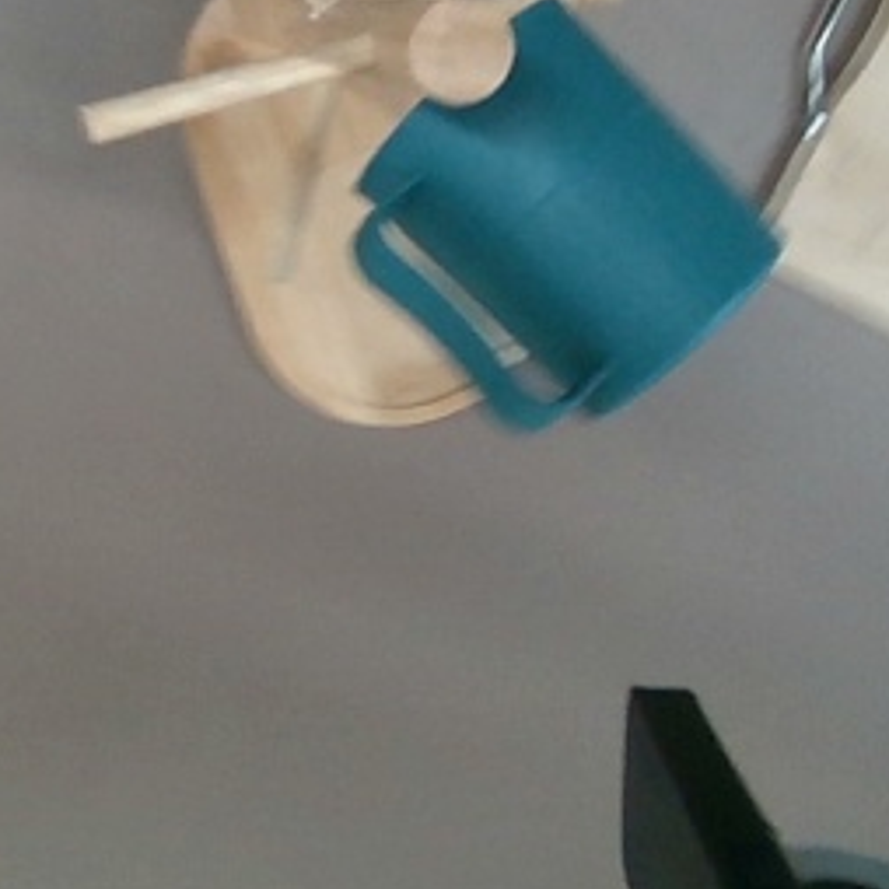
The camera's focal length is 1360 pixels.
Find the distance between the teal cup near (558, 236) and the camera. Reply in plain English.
It's about 13.2 inches away.

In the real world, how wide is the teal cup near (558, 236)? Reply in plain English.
Best guess: 3.5 inches.

